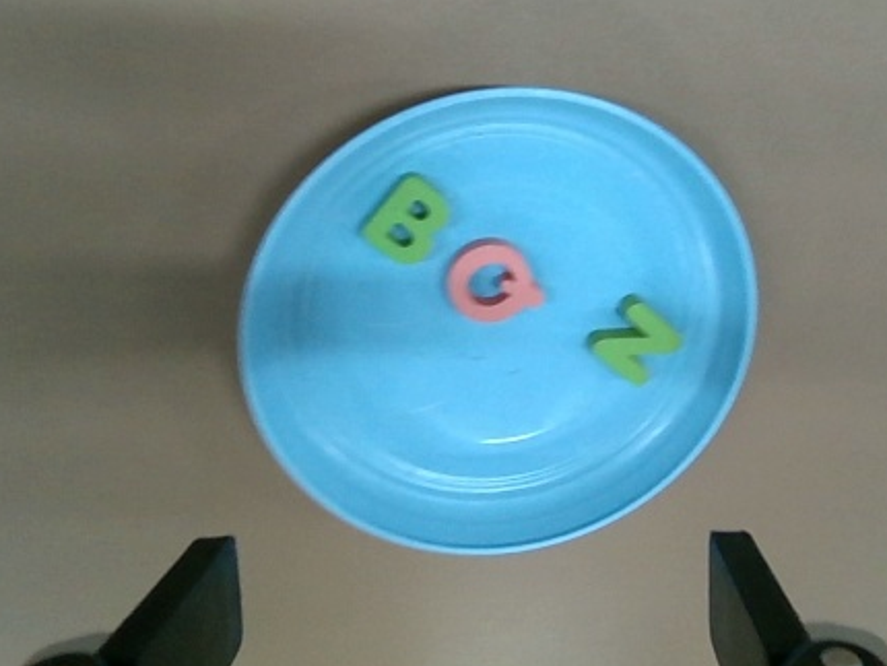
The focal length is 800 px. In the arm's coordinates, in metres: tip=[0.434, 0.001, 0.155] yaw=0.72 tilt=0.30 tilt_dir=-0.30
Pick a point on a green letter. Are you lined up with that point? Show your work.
Green letter: at (409, 215)
Where the gripper would land: (427, 268)
Gap right in the picture ≈ -0.005 m
Gap up in the picture ≈ 0.024 m
Picture right, in the arm's axes = (cos(yaw), sin(yaw)) = (cos(0.72), sin(0.72)) = (0.752, 0.659)
Picture up, in the arm's axes = (-sin(yaw), cos(yaw)) = (-0.659, 0.752)
Move = gap right × picture right + gap up × picture up = -0.005 × (0.752, 0.659) + 0.024 × (-0.659, 0.752) = (-0.020, 0.015) m
Target = tip + move = (0.434, 0.001) + (-0.020, 0.015) = (0.414, 0.016) m
Distance to move = √((-0.020)² + 0.015²) = 0.025 m
Lined up (within 0.02 m)? 0.025 ≥ 0.02, so no
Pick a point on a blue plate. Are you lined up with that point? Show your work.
Blue plate: at (446, 429)
Where the gripper would land: (427, 268)
Gap right in the picture ≈ 0.004 m
Gap up in the picture ≈ -0.074 m
Picture right, in the arm's axes = (cos(yaw), sin(yaw)) = (cos(0.72), sin(0.72)) = (0.752, 0.659)
Picture up, in the arm's axes = (-sin(yaw), cos(yaw)) = (-0.659, 0.752)
Move = gap right × picture right + gap up × picture up = 0.004 × (0.752, 0.659) + (-0.074) × (-0.659, 0.752) = (0.052, -0.053) m
Target = tip + move = (0.434, 0.001) + (0.052, -0.053) = (0.486, -0.052) m
Distance to move = √(0.052² + (-0.053)²) = 0.074 m
Lined up (within 0.02 m)? 0.074 ≥ 0.02, so no
